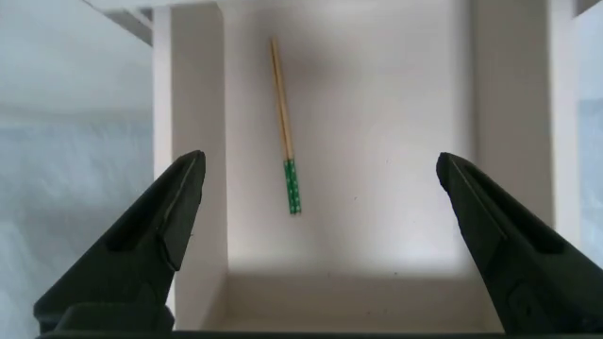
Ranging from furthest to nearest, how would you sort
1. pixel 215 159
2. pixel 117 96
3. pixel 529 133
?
pixel 117 96 > pixel 215 159 > pixel 529 133

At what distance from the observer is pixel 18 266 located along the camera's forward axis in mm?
932

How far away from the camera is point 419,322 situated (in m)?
0.392

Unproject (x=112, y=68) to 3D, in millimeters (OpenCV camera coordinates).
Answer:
(-235, -126, 379)

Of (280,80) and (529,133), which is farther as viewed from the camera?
(280,80)

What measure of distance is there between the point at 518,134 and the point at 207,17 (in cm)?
34.3

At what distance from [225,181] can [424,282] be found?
11.30 inches

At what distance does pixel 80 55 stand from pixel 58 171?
0.742 metres

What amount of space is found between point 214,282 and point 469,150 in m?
0.347

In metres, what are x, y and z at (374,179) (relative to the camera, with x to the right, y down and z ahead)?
(0.091, 0.013, 0.389)

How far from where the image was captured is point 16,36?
291 mm

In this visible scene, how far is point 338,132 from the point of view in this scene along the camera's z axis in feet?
1.283

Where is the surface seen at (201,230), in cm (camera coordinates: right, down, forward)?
(-11.0, 6.7, 33.8)

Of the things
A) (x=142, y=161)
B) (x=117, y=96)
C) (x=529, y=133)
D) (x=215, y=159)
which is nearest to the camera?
(x=529, y=133)

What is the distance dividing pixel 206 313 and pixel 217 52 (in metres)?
0.310

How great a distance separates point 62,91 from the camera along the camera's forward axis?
470 mm

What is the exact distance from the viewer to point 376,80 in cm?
37.9

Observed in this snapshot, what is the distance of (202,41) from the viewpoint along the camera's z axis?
33.5 centimetres

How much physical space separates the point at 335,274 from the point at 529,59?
0.312 meters

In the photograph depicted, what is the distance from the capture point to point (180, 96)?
292 mm

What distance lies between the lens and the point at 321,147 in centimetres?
39.6

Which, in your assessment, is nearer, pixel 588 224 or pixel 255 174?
pixel 255 174
